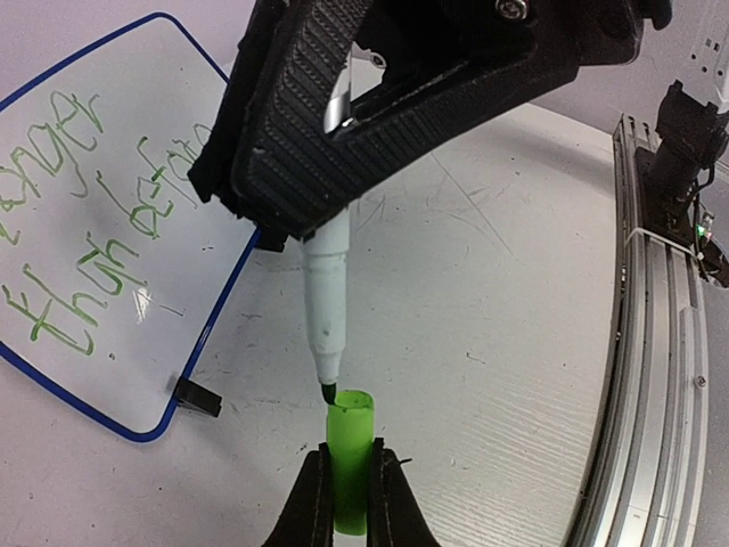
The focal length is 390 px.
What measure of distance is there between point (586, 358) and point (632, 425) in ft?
0.225

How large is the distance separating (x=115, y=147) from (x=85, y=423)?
203 mm

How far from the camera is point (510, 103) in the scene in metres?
0.070

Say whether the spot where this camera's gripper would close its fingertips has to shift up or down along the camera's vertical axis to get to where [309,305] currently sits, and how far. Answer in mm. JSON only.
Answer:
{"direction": "up", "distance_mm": 44}

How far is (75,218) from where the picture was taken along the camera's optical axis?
0.188 m

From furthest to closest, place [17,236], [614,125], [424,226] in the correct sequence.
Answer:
[614,125] > [424,226] > [17,236]

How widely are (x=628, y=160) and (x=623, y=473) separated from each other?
1.395 ft

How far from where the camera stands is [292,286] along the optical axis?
0.315 m

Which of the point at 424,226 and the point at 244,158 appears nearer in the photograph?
the point at 244,158

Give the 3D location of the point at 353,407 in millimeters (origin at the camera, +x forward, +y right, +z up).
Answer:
(85, 0, -32)

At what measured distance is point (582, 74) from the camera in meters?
0.497

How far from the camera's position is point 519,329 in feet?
0.938

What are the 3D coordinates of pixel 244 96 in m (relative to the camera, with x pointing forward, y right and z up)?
(0.063, -0.020, 0.031)

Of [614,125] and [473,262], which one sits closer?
[473,262]

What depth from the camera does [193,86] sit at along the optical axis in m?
0.297

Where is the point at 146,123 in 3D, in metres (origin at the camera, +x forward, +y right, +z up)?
(0.247, -0.155, 0.106)

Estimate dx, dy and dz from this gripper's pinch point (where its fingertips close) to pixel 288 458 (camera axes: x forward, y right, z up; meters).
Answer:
(0.131, -0.042, -0.070)

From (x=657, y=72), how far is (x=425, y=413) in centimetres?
60.8

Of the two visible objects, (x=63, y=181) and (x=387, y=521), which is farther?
(x=63, y=181)

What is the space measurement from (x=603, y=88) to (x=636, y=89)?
5.8cm

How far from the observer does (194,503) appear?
0.201 metres

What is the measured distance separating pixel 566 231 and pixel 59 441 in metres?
0.497

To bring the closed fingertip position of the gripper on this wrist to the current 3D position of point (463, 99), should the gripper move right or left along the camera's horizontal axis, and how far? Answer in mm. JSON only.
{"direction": "right", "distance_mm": 20}

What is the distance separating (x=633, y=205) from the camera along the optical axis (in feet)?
1.221

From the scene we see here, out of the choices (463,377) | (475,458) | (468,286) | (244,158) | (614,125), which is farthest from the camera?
(614,125)

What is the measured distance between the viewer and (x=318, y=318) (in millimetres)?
76

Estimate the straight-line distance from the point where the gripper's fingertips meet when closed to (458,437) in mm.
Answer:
166
